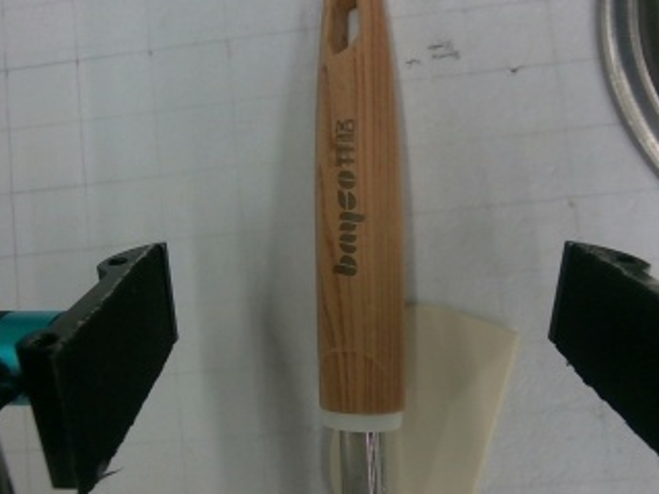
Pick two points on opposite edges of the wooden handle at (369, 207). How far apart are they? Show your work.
Physical size ~ 2.0 cm
Edges: (318, 208), (400, 207)
Size in the image = sqrt((400 - 318)**2 + (208 - 207)**2) = 82 px
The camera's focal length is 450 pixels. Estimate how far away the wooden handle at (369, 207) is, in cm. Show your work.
Depth = focal length * physical size / size in the image = 450 * 2.0 / 82 = 11.0 cm
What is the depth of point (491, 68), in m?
0.129
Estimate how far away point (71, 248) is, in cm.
13.5
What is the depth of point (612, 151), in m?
0.126
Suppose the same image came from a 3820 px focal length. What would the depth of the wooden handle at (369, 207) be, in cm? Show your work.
Depth = focal length * physical size / size in the image = 3820 * 2.0 / 82 = 93.2 cm
